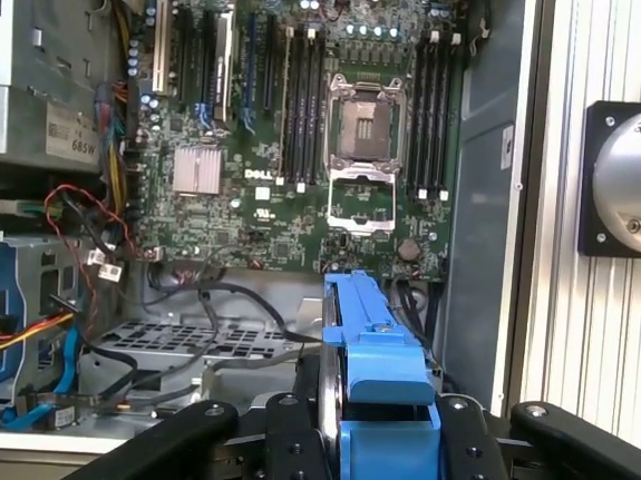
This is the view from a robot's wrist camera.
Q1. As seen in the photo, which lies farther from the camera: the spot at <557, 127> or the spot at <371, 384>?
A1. the spot at <557, 127>

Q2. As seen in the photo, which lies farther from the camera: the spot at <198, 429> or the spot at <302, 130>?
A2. the spot at <302, 130>

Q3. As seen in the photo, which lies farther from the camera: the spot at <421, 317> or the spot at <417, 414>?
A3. the spot at <421, 317>

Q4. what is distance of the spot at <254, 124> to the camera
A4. 43.1 cm

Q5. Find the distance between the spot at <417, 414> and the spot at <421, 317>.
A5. 37.2 cm

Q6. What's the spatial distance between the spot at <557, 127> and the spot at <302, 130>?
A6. 26.9 cm

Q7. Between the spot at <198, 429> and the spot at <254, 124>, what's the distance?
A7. 36.9 cm

